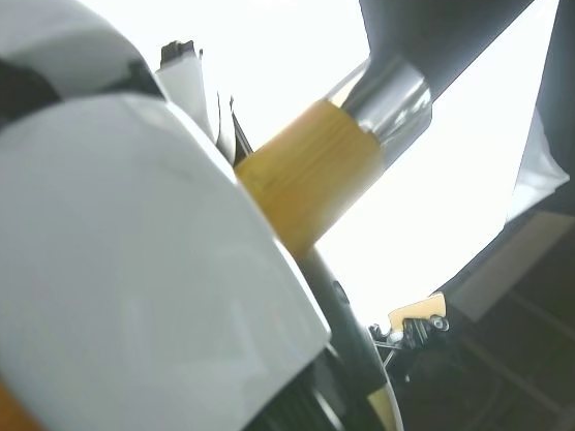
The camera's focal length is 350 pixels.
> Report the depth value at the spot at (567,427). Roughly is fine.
1.50 m
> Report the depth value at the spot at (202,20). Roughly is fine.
0.24 m
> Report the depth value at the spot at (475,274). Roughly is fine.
1.95 m
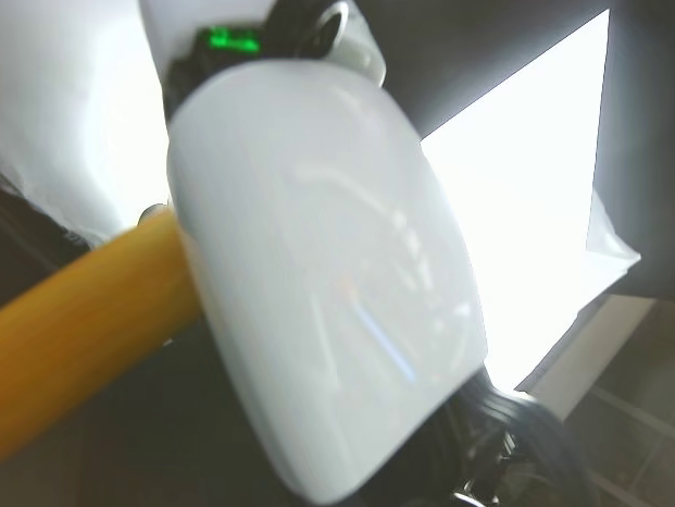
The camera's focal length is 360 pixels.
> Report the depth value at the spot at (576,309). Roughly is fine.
0.65 m
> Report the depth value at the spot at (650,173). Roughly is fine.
0.49 m
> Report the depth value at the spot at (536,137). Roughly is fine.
0.42 m
